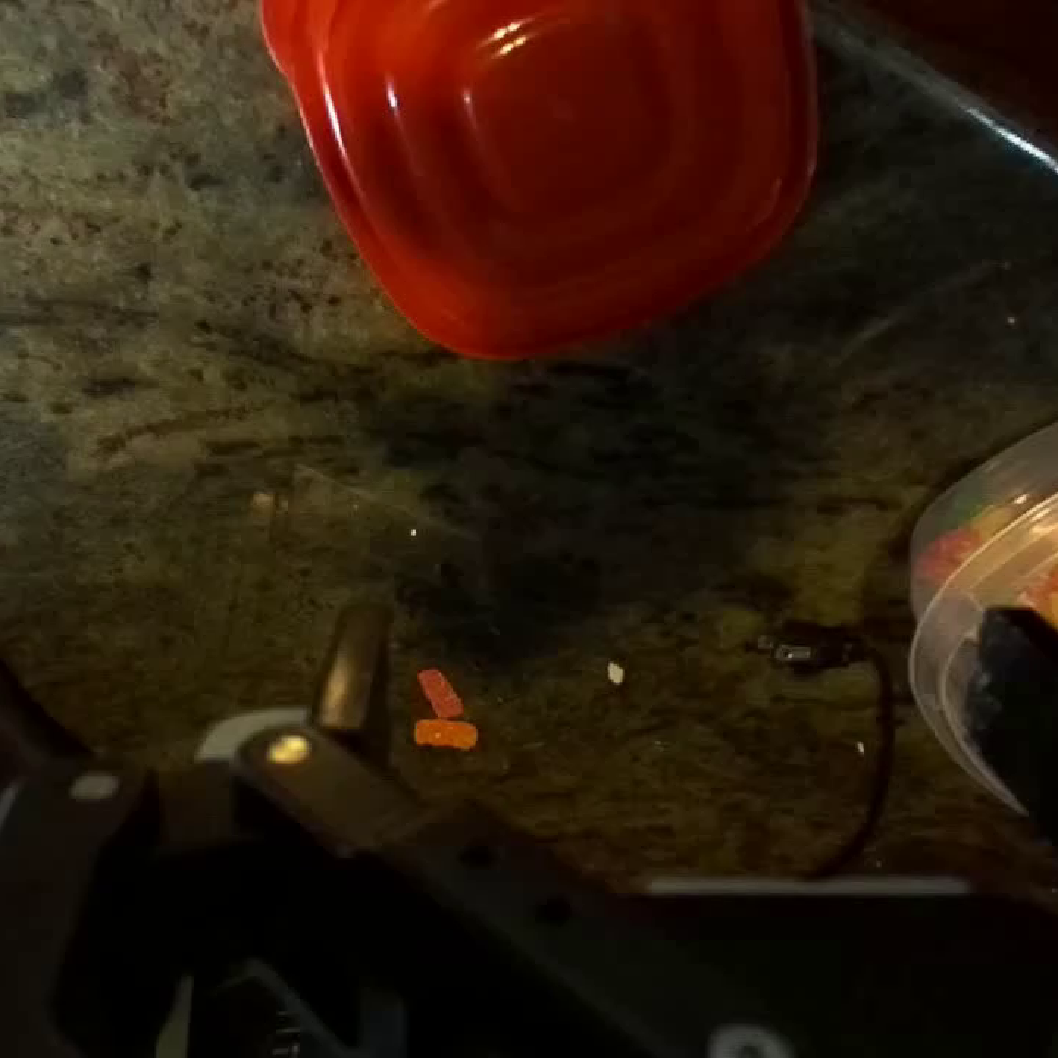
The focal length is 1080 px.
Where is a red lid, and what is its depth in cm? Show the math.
Pixel: (553, 160)
Endpoints: (324, 180), (811, 180)
Apparent size = 811 - 324 = 487 px
Physical size: about 16.3 cm
Distance from the camera = focal length * physical size / apparent size = 1080 * 16.3 / 487 = 36.1 cm
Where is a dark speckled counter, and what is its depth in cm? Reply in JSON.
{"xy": [40, 384], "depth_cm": 39.4}
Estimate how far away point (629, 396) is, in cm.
41.4
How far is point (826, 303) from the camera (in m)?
0.40
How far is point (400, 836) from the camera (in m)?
0.09
